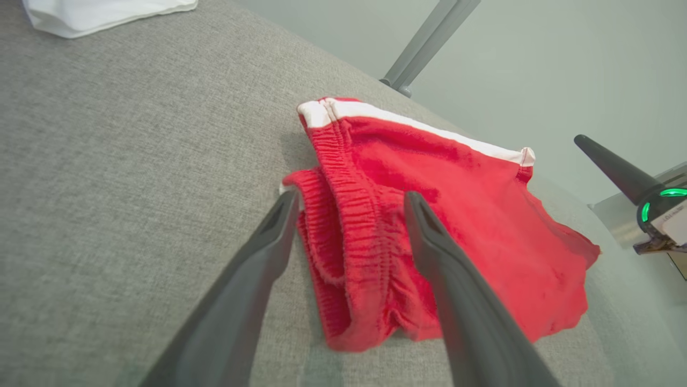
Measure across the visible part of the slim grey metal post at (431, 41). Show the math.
True size ≈ 6.4 cm
Opposite edges: (417, 31), (440, 48)
Apparent size = √((440 - 417)² + (48 - 31)²) = 29 px
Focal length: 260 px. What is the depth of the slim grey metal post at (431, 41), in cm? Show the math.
Distance from the camera = focal length × true size / apparent size = 260 × 6.4 / 29 = 57.4 cm
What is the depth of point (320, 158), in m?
0.134
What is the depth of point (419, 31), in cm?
55.1
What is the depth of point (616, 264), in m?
0.380
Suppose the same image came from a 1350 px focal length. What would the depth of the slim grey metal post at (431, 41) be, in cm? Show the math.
Distance from the camera = focal length × true size / apparent size = 1350 × 6.4 / 29 = 297.9 cm
